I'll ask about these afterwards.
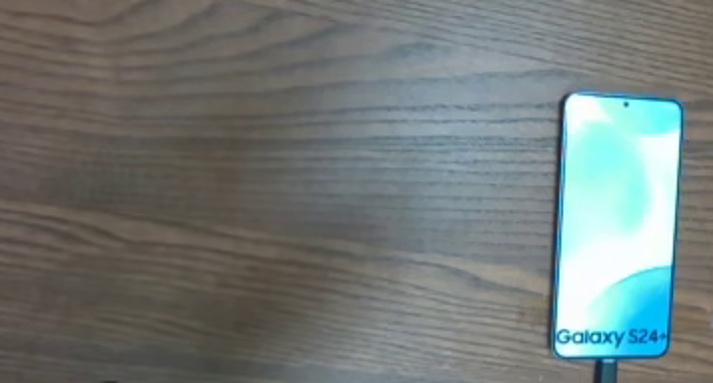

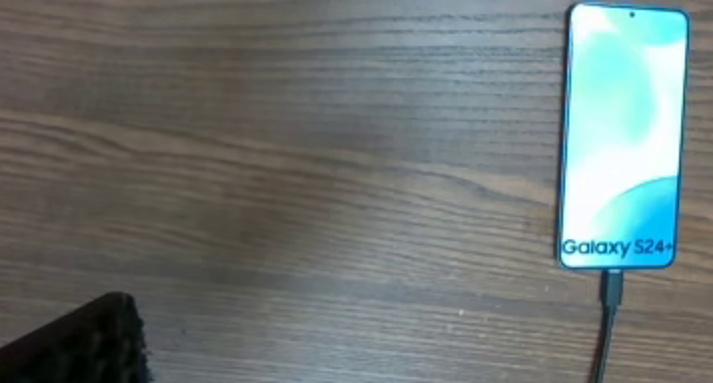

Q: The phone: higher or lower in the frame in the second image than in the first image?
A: higher
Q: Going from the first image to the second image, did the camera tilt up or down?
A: down
